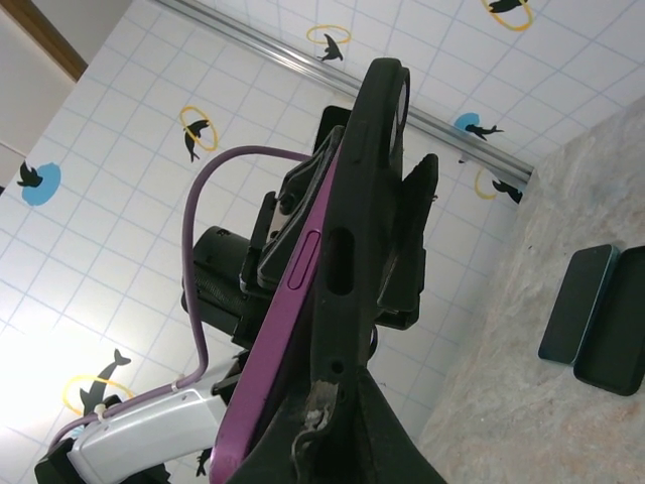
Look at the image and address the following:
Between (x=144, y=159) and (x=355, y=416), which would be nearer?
(x=355, y=416)

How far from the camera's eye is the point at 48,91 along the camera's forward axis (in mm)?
2029

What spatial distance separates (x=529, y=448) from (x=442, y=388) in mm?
284

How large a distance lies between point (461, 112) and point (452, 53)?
15.4cm

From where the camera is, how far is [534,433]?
0.430m

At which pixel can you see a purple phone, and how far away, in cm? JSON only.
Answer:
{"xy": [292, 303], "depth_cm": 10.1}

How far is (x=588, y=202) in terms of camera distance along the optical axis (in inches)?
21.61

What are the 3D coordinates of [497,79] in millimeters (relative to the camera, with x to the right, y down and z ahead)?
(291, -278, 667)

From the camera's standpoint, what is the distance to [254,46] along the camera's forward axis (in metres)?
0.849

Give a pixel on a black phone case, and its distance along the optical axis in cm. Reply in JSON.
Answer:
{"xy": [368, 192], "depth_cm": 9.8}

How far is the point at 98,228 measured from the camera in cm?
78.9

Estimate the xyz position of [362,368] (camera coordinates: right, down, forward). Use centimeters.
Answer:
(0.8, 2.8, 8.7)

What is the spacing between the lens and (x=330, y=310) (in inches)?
3.32

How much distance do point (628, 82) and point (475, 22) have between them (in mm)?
232

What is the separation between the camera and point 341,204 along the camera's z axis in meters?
0.097

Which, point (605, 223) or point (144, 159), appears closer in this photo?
point (605, 223)

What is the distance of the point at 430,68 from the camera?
718mm

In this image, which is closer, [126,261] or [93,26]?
[126,261]

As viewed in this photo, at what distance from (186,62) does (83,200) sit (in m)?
0.366
